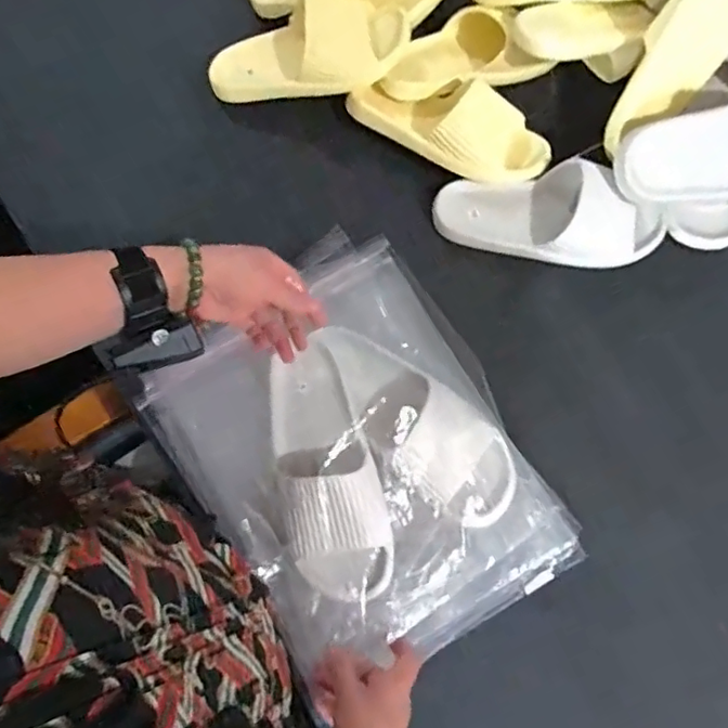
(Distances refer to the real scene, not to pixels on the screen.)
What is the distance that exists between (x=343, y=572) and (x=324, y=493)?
0.084m

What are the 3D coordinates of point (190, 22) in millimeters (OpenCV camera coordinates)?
(-291, -571, 1026)

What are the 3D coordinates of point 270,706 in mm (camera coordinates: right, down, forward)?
(-58, 211, 378)

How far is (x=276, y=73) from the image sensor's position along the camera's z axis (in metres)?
0.752

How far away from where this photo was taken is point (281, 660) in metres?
0.472

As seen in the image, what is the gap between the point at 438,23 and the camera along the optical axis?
787 millimetres

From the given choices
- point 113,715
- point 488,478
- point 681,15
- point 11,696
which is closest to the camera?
point 11,696

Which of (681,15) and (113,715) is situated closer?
(113,715)

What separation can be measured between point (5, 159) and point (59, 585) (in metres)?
0.987

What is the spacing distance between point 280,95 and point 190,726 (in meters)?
0.690

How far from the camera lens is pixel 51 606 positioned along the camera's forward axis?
0.799 feet

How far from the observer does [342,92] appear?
2.449 ft

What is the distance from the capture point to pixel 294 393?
63.1 centimetres

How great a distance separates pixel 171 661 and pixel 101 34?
103.1 centimetres

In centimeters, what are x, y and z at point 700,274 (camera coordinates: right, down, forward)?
(40.6, -10.8, 74.7)

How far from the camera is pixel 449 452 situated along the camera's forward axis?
59.4 cm

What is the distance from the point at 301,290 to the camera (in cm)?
58.8

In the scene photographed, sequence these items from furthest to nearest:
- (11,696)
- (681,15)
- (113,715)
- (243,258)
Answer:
(681,15)
(243,258)
(113,715)
(11,696)

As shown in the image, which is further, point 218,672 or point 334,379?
point 334,379

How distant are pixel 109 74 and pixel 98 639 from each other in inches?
40.25

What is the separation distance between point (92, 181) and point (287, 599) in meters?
0.804

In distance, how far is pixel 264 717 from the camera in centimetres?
36.6

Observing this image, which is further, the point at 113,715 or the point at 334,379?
the point at 334,379
